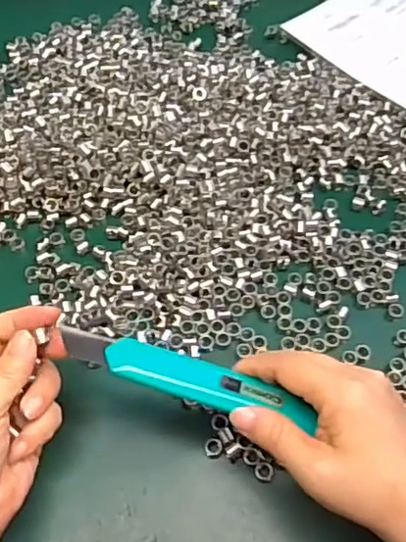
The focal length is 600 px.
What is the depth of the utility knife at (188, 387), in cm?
31.9
